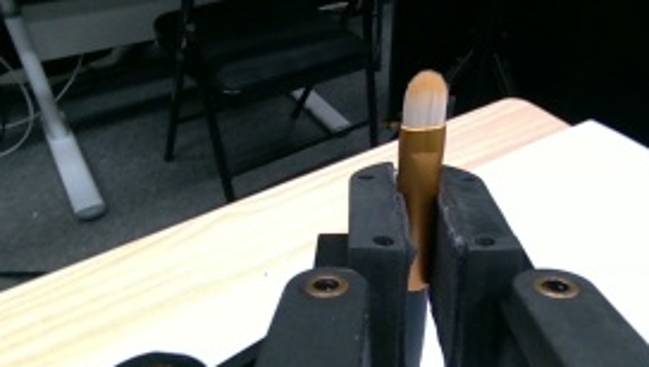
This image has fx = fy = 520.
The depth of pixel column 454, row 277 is 8 cm.
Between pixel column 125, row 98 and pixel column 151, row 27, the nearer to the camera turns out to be pixel column 151, row 27.
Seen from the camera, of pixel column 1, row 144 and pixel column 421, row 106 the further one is pixel column 1, row 144.
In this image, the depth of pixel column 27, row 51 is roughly 134 cm.
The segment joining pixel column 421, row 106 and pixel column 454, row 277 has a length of 3 cm.
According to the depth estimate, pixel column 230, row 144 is 158 cm from the camera.
